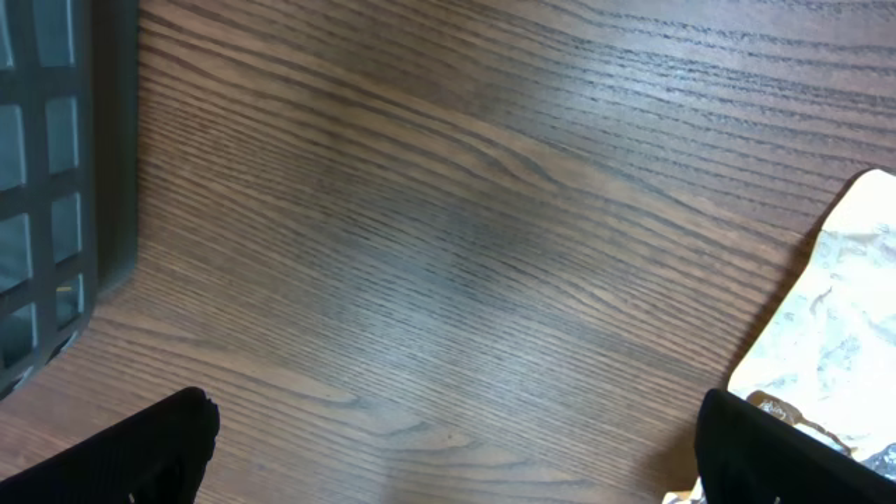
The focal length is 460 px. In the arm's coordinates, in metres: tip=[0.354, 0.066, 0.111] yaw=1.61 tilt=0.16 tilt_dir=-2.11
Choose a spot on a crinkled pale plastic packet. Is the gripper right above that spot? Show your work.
Crinkled pale plastic packet: pixel (819, 361)
Spot straight below the gripper: (481, 237)
Error right in the picture ≈ 0.146 m
Error up in the picture ≈ -0.044 m
Picture right, in the arm's axes = (cos(yaw), sin(yaw)) = (cos(1.61), sin(1.61)) = (-0.039, 0.999)
Picture up, in the arm's axes = (-sin(yaw), cos(yaw)) = (-0.999, -0.039)
Move = error right * picture right + error up * picture up = 0.146 * (-0.039, 0.999) + (-0.044) * (-0.999, -0.039) = (0.038, 0.148) m
Target = tip + move = (0.354, 0.066) + (0.038, 0.148) = (0.392, 0.214) m
Length of the move = sqrt(0.038^2 + 0.148^2) = 0.153 m
Lined up (within 0.02 m)? 0.153 >= 0.02, so no
